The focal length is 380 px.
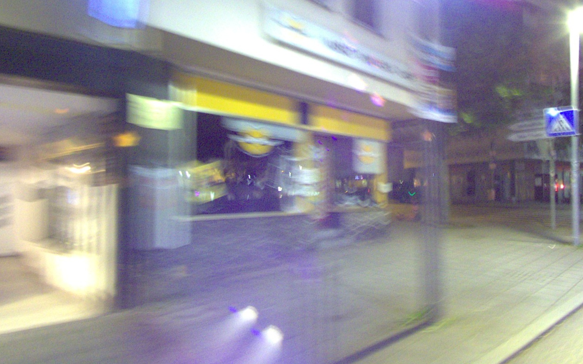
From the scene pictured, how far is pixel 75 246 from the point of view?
555cm

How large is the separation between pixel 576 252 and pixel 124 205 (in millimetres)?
8370

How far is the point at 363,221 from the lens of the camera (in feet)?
30.9

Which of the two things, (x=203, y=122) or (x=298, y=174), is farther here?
(x=203, y=122)

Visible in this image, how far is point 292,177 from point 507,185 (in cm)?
2788

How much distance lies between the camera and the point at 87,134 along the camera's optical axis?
5.17m

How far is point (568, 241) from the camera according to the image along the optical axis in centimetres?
897

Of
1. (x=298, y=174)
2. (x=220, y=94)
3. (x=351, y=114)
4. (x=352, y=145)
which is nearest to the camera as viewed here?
(x=220, y=94)

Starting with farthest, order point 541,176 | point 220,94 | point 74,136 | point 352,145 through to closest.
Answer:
point 541,176, point 352,145, point 220,94, point 74,136

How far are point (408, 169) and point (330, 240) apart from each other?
123ft

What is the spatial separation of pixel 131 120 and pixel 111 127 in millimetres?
1210

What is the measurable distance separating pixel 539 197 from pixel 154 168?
1215 inches

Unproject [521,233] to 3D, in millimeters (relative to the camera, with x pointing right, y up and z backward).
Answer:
(6477, -1407, -10414)

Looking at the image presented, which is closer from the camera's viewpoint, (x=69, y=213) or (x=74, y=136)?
(x=74, y=136)

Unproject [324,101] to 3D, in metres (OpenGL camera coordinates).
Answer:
(0.77, 1.76, -8.58)

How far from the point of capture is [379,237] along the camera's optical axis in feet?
32.1

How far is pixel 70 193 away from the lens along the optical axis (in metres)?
5.87

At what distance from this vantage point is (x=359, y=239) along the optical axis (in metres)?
9.34

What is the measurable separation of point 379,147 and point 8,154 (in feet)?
29.1

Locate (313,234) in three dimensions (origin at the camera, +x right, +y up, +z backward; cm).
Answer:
(50, -112, -839)

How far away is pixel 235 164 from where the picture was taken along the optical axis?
1566 centimetres

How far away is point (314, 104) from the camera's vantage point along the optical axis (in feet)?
27.5

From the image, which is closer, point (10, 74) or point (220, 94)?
point (10, 74)
